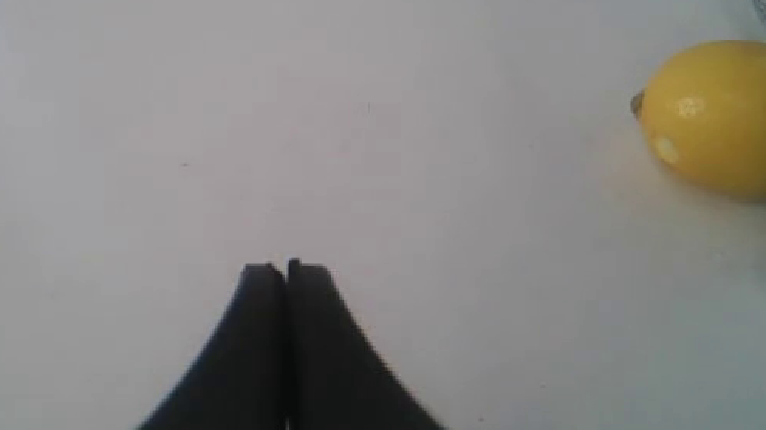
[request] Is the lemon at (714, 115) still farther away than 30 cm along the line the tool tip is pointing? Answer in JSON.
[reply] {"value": false}
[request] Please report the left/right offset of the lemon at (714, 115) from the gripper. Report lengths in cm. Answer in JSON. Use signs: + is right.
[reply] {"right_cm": 15}
